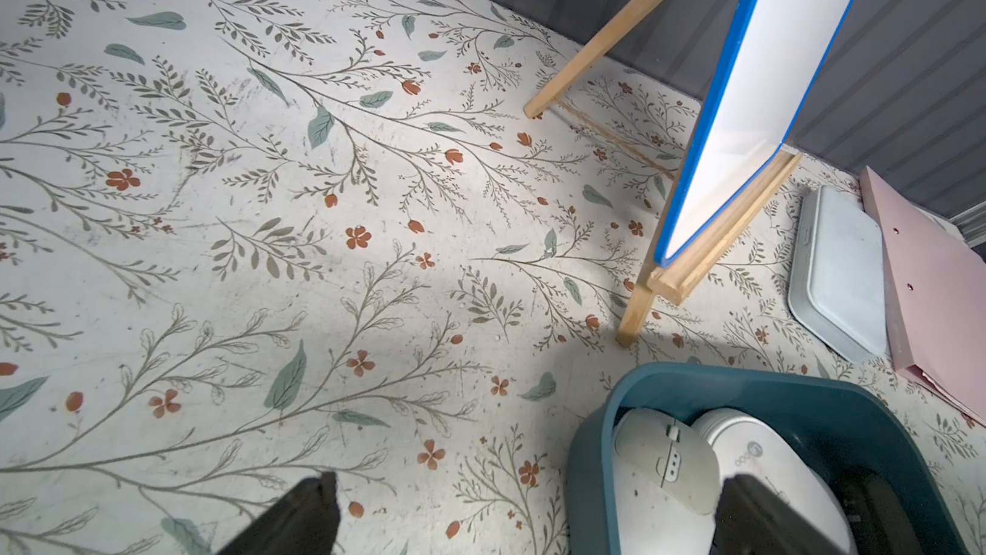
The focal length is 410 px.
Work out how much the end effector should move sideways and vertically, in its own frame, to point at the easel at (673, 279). right by 88 mm; down by 24 mm
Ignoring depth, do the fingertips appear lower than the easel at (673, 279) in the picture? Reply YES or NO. YES
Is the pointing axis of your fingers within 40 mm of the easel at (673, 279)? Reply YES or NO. NO
